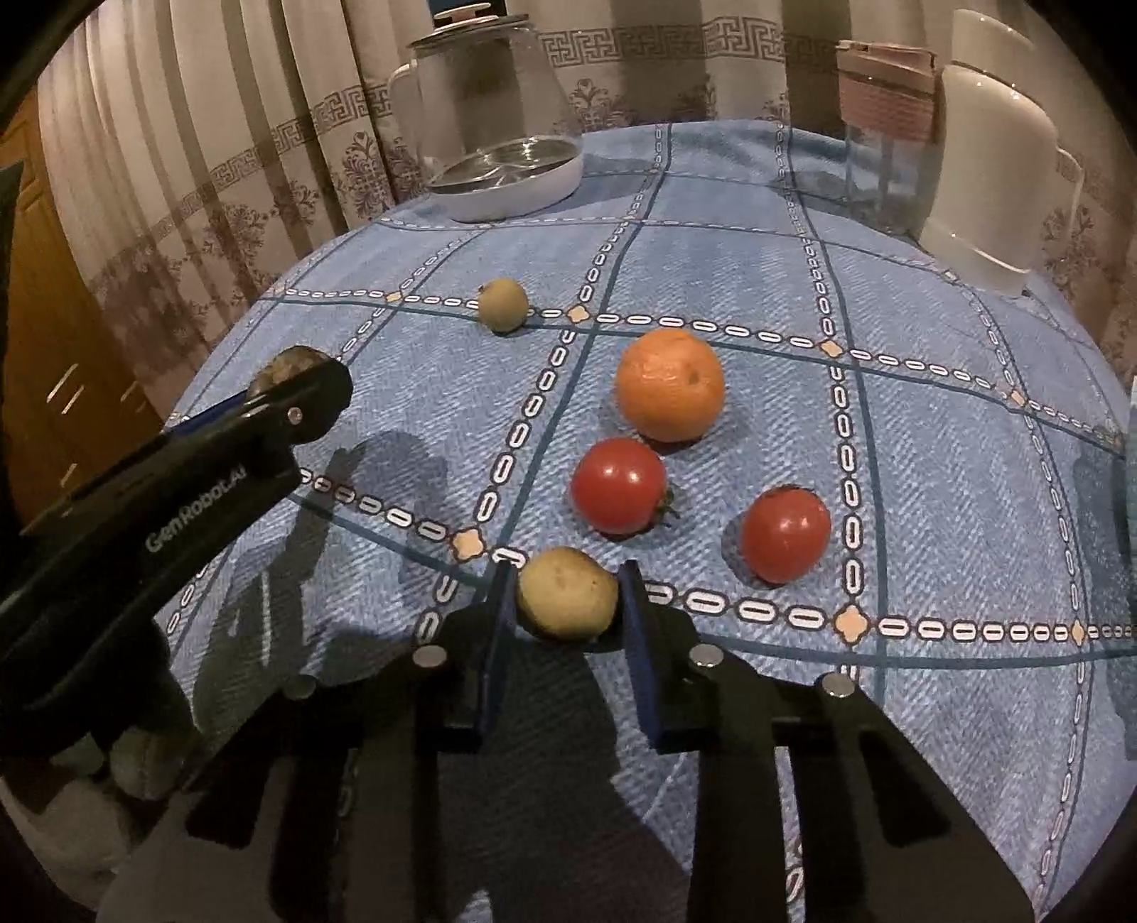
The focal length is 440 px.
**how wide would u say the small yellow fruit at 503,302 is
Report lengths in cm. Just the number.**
2.5

